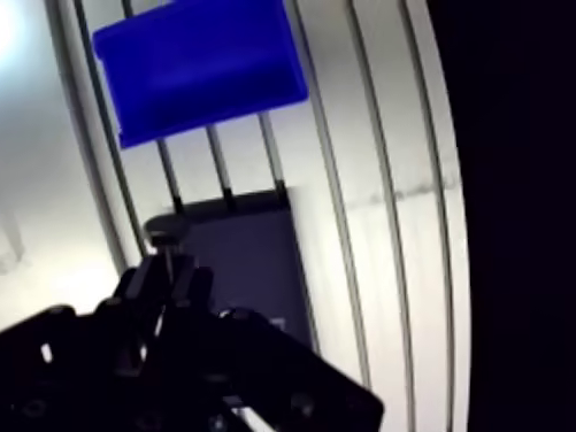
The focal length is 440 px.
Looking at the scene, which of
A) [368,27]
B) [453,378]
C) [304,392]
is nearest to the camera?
[304,392]

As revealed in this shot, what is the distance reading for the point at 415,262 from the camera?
428 mm

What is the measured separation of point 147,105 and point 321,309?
0.263 meters

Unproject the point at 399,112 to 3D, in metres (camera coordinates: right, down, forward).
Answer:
(0.103, -0.095, 0.390)

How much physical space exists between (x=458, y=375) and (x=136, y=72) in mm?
475

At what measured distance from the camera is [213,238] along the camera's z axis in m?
0.410

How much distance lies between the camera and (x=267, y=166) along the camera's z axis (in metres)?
0.406

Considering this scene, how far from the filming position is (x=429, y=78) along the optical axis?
381mm

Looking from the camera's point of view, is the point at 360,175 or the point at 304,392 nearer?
the point at 304,392

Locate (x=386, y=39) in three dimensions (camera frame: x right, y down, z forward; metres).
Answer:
(0.092, -0.160, 0.372)

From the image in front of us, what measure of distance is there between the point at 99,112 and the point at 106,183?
72mm

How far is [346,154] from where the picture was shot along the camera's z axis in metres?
0.401

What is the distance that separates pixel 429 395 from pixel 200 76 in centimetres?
42.9

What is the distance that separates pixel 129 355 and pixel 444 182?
0.358 m

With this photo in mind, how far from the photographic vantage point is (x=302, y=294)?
0.420 m

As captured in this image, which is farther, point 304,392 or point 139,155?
point 139,155

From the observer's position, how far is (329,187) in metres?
0.410

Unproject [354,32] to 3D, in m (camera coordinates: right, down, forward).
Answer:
(0.063, -0.167, 0.376)

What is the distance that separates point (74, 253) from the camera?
0.419m

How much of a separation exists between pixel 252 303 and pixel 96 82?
0.886ft

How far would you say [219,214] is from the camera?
409 millimetres

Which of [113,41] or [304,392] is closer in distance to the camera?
[304,392]

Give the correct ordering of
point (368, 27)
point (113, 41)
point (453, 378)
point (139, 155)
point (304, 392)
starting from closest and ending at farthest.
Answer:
point (304, 392)
point (113, 41)
point (368, 27)
point (139, 155)
point (453, 378)
